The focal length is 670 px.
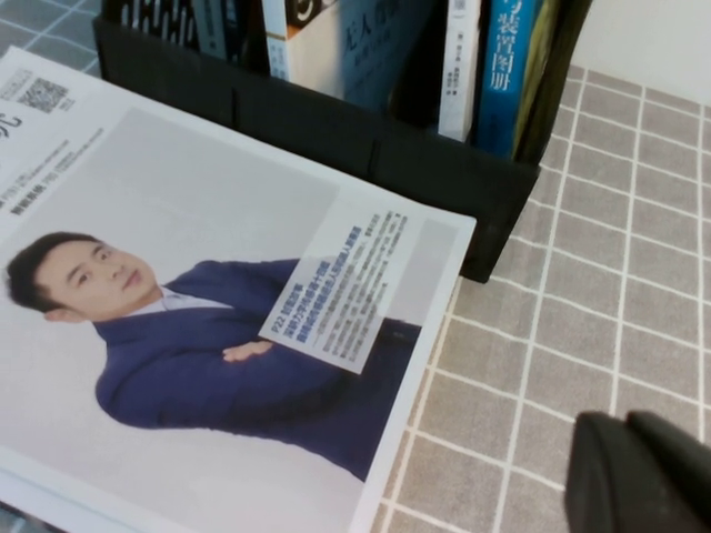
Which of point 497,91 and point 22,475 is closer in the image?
point 22,475

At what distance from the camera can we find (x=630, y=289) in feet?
1.40

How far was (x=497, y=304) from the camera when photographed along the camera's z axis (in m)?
0.40

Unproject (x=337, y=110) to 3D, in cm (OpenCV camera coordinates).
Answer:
(-0.8, -8.8, 34.9)

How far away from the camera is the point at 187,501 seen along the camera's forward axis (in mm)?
268

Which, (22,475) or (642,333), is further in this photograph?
(642,333)

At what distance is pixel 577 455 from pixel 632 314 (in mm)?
326

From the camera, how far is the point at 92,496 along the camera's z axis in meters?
0.27

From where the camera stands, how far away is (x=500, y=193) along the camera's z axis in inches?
13.74

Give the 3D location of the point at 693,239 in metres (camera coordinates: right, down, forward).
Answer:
(0.232, -0.029, 0.464)

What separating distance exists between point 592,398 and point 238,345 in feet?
0.65

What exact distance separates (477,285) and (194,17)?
24.4cm

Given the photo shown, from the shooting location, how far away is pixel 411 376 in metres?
0.31

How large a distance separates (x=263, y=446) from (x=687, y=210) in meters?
0.36

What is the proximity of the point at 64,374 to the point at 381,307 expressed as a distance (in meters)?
0.15

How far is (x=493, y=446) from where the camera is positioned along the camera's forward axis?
0.34 meters

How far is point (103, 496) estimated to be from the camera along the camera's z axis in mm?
266

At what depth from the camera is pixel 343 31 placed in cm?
38.8

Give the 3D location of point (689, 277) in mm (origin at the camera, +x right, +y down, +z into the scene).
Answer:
(217, -3, 441)

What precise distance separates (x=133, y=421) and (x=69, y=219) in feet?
0.38
